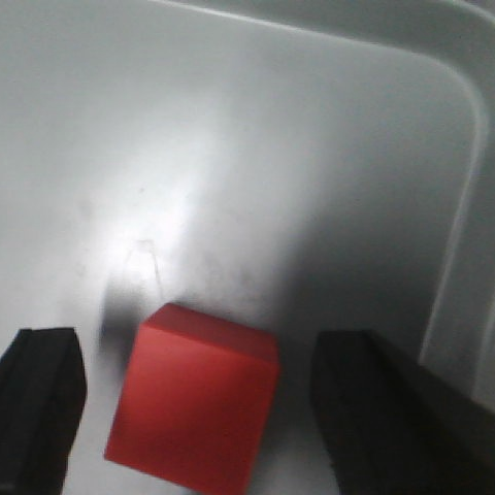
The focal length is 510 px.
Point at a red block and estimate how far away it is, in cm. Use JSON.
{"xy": [201, 378], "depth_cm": 12.6}
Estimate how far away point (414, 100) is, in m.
0.16
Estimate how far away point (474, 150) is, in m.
0.15
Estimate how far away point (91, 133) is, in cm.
17.4
